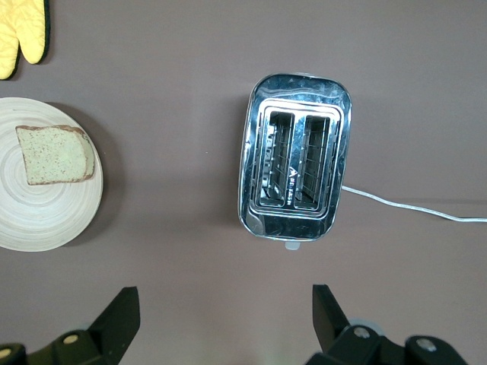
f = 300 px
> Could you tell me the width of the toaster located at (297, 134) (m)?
Best guess: 0.155 metres.
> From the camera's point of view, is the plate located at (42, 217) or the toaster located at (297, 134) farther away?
The plate, by depth.
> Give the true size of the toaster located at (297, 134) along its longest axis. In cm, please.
That's around 24.7 centimetres.
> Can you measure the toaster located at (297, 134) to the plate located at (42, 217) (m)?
I'd say 0.551 metres.
